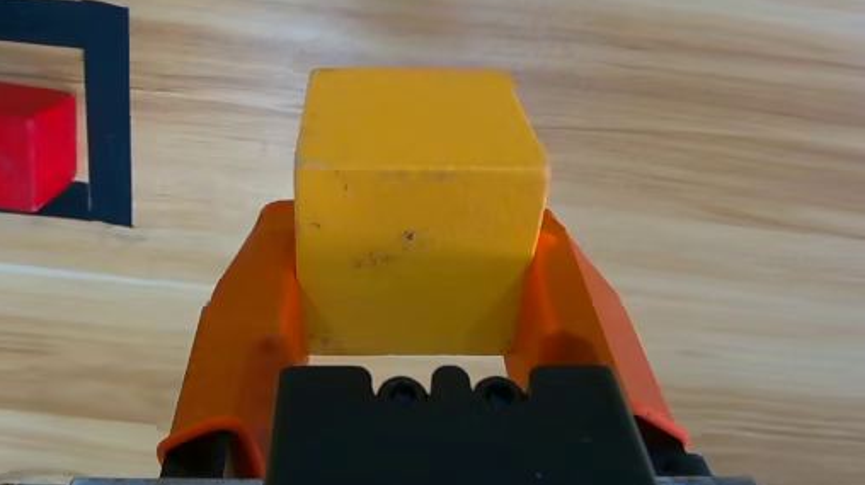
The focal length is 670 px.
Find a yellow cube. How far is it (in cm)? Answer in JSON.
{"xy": [421, 165], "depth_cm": 10.7}
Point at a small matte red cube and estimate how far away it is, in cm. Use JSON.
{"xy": [2, 136], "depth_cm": 25.5}
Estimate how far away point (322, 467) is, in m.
0.07
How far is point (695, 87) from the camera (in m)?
0.28
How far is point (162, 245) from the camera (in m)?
0.32
